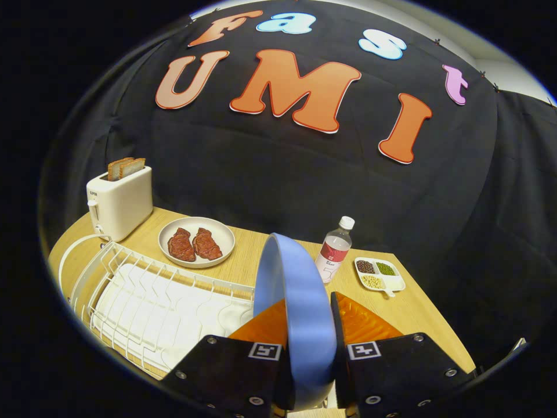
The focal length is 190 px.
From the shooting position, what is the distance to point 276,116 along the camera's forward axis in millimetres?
509

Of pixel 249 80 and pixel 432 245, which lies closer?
pixel 249 80

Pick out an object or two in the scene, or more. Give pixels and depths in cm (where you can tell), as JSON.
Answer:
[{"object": "white wire dish rack", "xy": [158, 302]}, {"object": "wooden table", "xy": [425, 313], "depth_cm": 29.5}, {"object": "blue plate", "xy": [297, 295], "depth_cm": 9.6}, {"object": "grey plate", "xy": [221, 234], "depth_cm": 49.3}, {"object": "white toaster", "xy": [119, 202]}, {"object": "water bottle", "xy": [335, 249]}]

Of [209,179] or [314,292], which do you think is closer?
[314,292]

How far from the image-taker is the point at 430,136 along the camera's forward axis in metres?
0.472

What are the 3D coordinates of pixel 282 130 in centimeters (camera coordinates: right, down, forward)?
(0.2, -27.0, 52.8)

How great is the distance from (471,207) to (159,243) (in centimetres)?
109.1

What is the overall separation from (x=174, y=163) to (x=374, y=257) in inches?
31.08

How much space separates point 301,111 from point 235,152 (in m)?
0.248

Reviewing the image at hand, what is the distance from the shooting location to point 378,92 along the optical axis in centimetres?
44.0

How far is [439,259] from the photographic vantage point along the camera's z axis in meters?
0.602

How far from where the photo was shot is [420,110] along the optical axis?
43.8 cm

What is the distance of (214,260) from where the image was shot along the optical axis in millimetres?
366

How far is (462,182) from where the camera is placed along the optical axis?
0.490 meters

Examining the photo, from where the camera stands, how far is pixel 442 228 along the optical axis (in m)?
0.568

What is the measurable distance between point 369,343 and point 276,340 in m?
0.046

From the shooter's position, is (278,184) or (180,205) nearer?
(278,184)

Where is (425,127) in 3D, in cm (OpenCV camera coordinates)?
(49.4, -34.7, 46.2)
